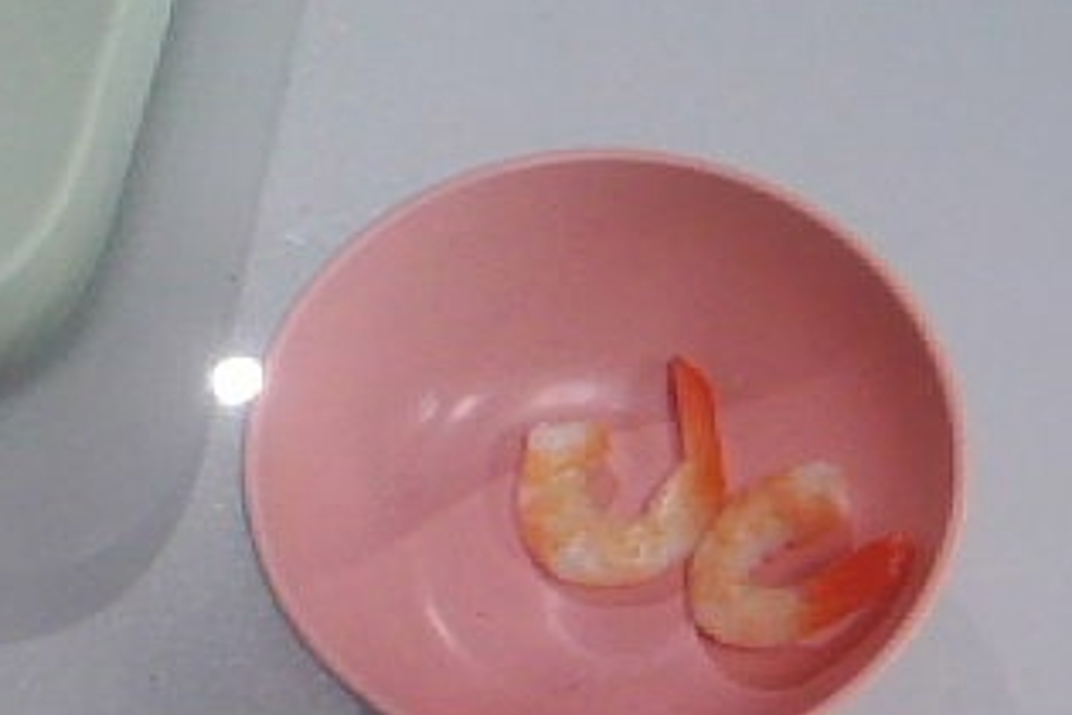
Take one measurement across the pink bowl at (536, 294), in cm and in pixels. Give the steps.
Real span: about 13.3 cm
Opposite edges: (246, 471), (961, 471)
Span in pixels = 961 - 246 = 715 px
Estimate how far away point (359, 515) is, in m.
0.339
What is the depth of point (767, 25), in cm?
43.2
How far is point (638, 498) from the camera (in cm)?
36.2
